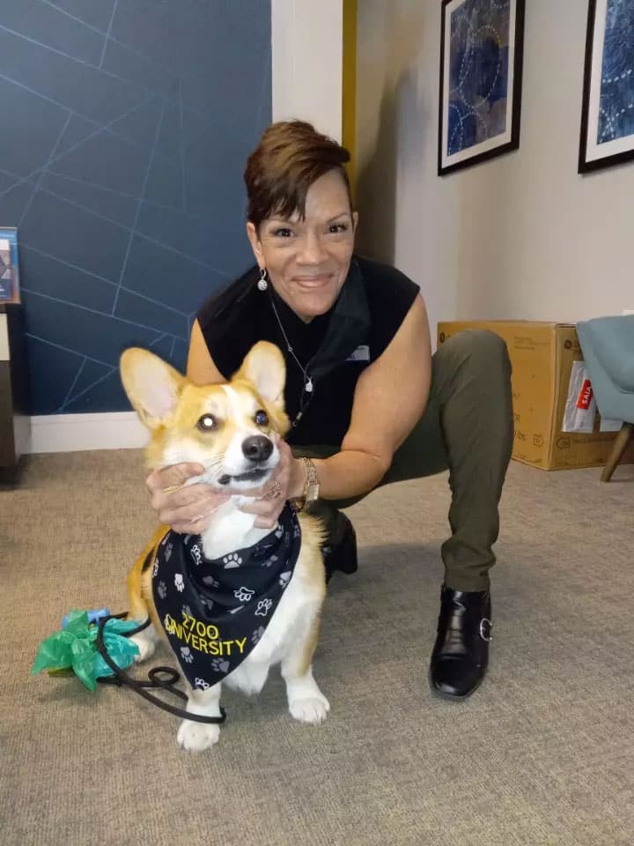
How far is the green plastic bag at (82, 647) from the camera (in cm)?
118.8
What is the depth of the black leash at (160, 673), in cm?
115.3
